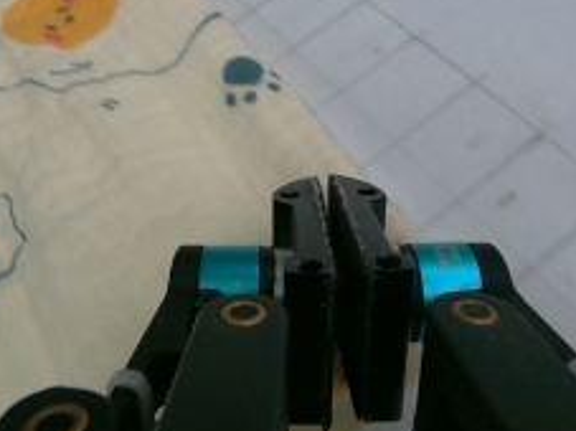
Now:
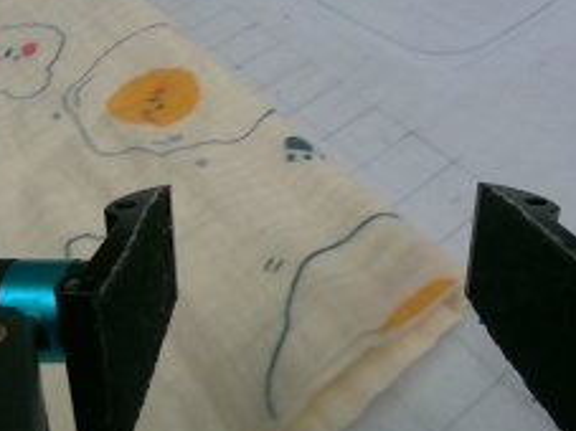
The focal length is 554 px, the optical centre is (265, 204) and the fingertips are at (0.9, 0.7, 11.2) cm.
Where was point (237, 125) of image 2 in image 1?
[163, 45]
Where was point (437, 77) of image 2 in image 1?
out of view
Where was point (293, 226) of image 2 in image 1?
[226, 210]
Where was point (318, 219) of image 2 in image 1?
[261, 197]
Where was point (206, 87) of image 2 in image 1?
out of view
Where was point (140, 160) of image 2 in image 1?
[34, 99]
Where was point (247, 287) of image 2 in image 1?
[155, 293]
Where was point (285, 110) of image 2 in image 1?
[239, 10]
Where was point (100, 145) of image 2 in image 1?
out of view
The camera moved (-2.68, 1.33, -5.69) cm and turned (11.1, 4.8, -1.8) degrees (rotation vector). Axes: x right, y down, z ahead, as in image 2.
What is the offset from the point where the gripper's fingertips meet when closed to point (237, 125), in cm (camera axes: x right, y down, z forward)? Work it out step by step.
Match in image 1: (163, 45)
Lens distortion: small
With the camera's turn undone = (163, 45) rotated by (-11.1, -4.8, 1.8) degrees = (122, 151)
Disparity in x = 122 − 237 = -115 px
Pixels from centre = 122 − 265 = -143 px
Depth = (focal length × move right − pixels from centre × move ahead) ÷ disparity = (554 × (-2.68) − (-143) × (-5.69)) ÷ (-115) = (-1484.72 − 813.67) ÷ (-115) = -2298.39 ÷ (-115) = 20.0 cm
Right of the camera = (x − centre x) × depth ÷ focal length = (237 − 265) × 20.0 ÷ 554 = -1.0 cm
Down from the camera = (y − centre y) × depth ÷ focal length = (125 − 204) × 20.0 ÷ 554 = -2.9 cm
Offset = (right, down, depth) − fingertips = (-1.0, -2.9, 20.0) − (0.9, 0.7, 11.2) = (-1.9, -3.6, 8.8) cm
Would closing now pinch that exact spot? no
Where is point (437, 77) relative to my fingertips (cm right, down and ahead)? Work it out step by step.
Match in image 1: out of view, so can't triangulate
Estimated depth ≈ 21.6 cm
Right of the camera = (x − centre x) × depth ÷ focal length = (437 − 265) × 21.6 ÷ 554 = 6.7 cm
Down from the camera = (y − centre y) × depth ÷ focal length = (77 − 204) × 21.6 ÷ 554 = -5.0 cm
Offset = (right, down, depth) − fingertips = (6.7, -5.0, 21.6) − (0.9, 0.7, 11.2) = (5.8, -5.7, 10.4) cm
Would closing now pinch that exact spot? no
